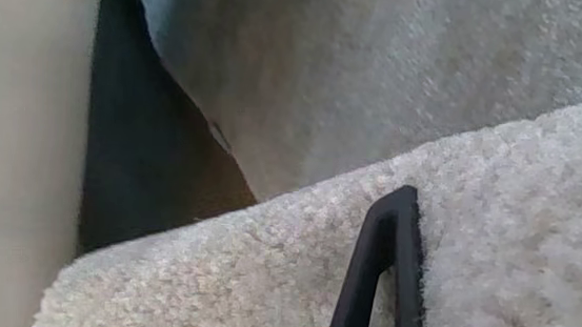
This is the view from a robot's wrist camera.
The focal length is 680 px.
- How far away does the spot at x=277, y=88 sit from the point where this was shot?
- Depth: 18.0 in.
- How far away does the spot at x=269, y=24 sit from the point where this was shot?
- Its depth is about 18.1 in.
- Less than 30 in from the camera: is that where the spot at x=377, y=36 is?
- Yes
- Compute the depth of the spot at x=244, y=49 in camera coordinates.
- Roughly 19.2 in from the viewpoint.
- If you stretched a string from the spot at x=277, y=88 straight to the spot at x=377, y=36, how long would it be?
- 3.9 in or so.
